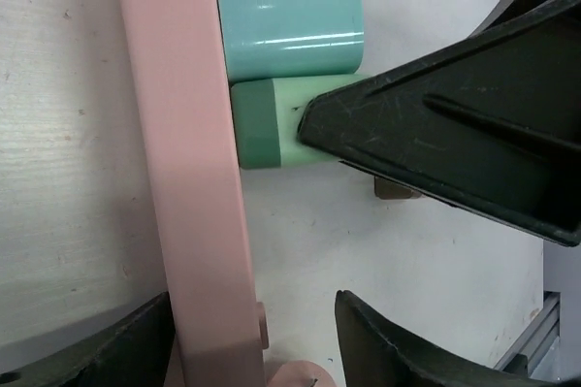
Moving from the teal charger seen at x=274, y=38 to the long pink socket strip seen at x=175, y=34, does the horizontal pixel coordinate increase?
No
Which image half, right or left, should the arm drop a lid in so it shares a side with the long pink socket strip?
Left
